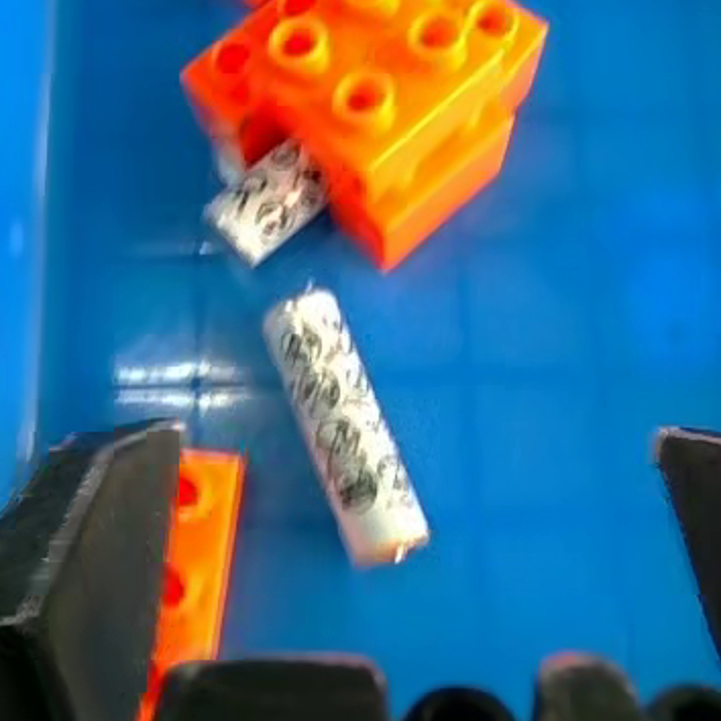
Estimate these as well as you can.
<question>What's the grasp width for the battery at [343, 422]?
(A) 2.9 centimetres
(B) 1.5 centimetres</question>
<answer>B</answer>
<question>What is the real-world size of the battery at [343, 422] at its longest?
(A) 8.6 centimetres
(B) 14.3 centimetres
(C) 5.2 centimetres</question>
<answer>C</answer>
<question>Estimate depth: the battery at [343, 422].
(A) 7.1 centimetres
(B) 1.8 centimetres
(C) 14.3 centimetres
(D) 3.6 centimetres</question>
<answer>C</answer>
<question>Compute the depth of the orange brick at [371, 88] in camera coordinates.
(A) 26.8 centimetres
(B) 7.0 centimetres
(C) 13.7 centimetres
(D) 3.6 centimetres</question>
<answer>C</answer>
